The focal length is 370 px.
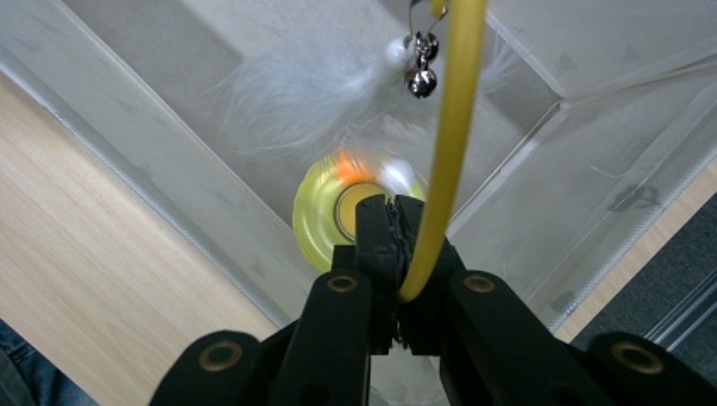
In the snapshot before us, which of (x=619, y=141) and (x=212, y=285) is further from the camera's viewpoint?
(x=212, y=285)

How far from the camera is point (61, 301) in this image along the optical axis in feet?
1.148

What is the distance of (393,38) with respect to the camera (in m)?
0.329

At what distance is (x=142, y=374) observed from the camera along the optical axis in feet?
1.161

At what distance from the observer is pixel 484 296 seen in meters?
0.069

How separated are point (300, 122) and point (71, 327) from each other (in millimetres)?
295

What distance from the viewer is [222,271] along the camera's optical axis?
15.2 centimetres

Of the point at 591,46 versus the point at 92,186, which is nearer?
the point at 591,46

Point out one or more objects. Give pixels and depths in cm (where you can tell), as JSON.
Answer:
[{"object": "yellow wand", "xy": [448, 127]}, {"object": "white feather", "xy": [305, 90], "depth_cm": 33.6}, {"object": "orange ball", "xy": [349, 168]}, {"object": "small bell", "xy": [420, 78]}]

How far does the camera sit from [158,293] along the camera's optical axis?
35.1 cm

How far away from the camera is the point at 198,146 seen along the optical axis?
1.096ft

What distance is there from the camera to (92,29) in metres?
0.334

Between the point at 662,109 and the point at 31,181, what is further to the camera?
the point at 31,181

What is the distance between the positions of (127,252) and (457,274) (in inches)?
14.36

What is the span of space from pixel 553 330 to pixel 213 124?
1.015 ft

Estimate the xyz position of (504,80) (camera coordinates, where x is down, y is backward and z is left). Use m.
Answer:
(-0.114, -0.341, -0.137)

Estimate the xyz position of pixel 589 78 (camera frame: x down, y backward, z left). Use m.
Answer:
(-0.102, -0.300, -0.190)

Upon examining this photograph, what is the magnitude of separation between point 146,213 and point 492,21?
1.214 ft
